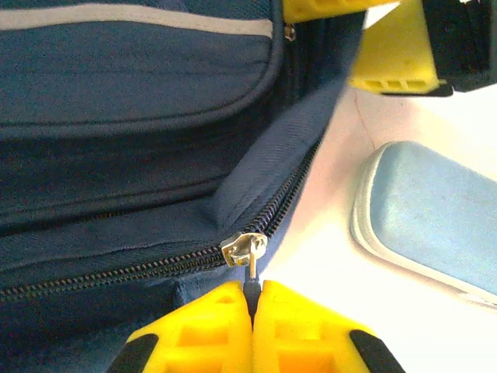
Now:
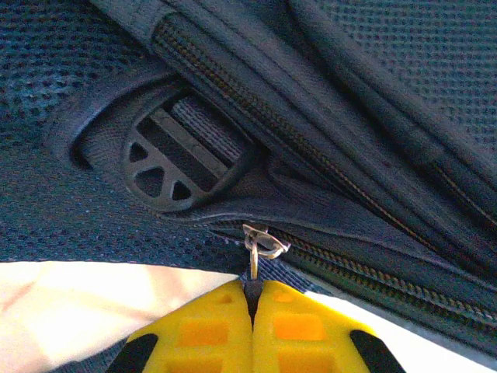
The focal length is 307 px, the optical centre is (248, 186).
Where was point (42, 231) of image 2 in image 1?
out of view
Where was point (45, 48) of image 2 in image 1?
out of view
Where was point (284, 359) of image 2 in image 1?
on the gripper
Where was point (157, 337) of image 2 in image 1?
on the gripper
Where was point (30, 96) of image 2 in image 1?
out of view
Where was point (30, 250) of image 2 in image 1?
out of view
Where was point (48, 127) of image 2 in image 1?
out of view
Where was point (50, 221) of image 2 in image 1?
out of view
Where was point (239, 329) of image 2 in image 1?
on the gripper
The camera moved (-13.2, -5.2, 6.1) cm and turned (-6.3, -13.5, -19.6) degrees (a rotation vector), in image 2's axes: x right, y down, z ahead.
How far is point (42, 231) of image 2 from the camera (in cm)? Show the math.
In image 1: out of view, so can't triangulate
Estimated depth ≈ 10.6 cm
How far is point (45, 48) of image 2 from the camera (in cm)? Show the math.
In image 1: out of view, so can't triangulate
Estimated depth ≈ 8.9 cm
